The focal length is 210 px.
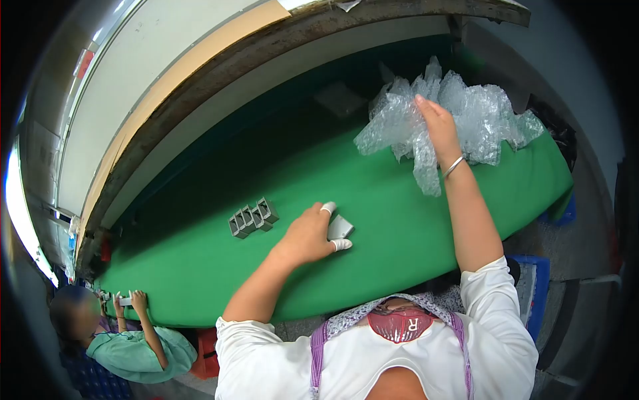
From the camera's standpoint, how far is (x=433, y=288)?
1.705ft

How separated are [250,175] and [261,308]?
14.89 inches

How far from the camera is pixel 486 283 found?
0.219 metres

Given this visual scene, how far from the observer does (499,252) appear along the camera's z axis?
243 millimetres

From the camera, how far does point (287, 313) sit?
1.279 ft

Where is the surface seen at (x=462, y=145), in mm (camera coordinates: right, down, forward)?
(298, -133, 334)

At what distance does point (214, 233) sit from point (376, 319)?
51.7 cm

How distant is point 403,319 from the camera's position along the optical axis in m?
0.234

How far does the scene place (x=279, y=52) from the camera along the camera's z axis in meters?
0.221

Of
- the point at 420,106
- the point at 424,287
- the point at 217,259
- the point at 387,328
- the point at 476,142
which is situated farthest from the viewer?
the point at 217,259

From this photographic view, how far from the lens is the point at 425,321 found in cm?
21.4

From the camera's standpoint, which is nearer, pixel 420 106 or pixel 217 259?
pixel 420 106

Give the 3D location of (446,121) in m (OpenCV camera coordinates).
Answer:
(0.189, -0.130, 0.240)

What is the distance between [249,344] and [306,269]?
0.194 m

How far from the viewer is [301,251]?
32.2 centimetres

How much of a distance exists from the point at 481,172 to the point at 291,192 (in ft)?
1.502

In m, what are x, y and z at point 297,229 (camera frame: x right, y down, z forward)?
(-0.037, 0.035, 0.346)

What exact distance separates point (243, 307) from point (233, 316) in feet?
0.114

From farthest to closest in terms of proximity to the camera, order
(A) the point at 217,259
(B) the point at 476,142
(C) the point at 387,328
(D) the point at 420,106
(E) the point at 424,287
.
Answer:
1. (A) the point at 217,259
2. (E) the point at 424,287
3. (B) the point at 476,142
4. (D) the point at 420,106
5. (C) the point at 387,328

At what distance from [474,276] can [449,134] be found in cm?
23.2

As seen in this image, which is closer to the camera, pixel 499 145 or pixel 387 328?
pixel 387 328

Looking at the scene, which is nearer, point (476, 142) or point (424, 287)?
point (476, 142)

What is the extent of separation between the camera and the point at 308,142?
517 millimetres
